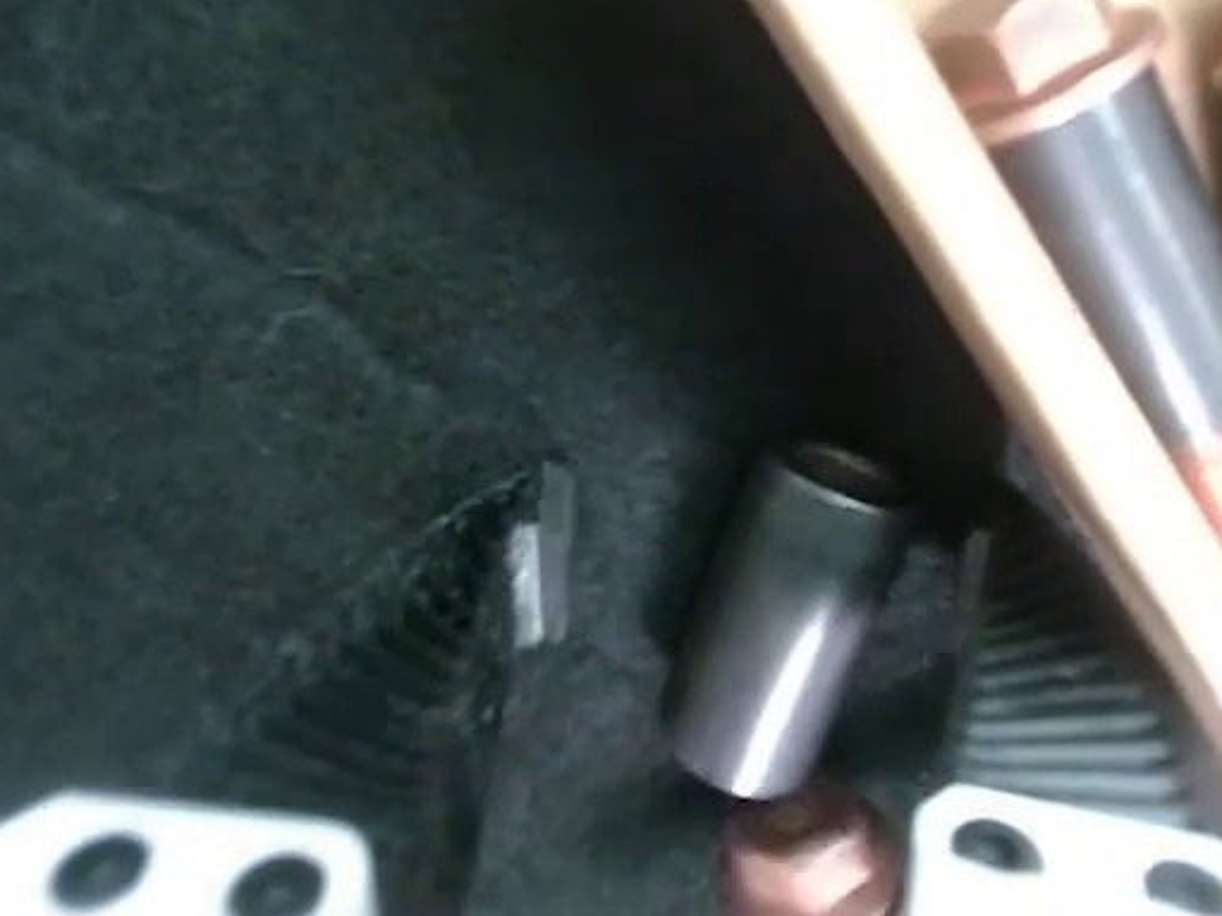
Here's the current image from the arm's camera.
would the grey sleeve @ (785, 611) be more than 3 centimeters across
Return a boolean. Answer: false
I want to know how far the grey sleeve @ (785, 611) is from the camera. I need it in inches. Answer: Roughly 4.3 inches.
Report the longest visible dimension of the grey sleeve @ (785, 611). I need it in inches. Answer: About 1.5 inches.
